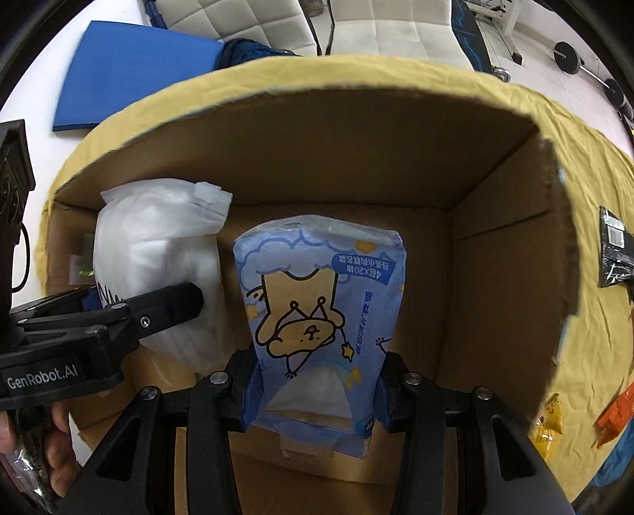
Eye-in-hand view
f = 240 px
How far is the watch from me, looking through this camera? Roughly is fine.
No watch in view, so I can't say.

distance from camera to the cartoon bear? Roughly is fine.
3 inches

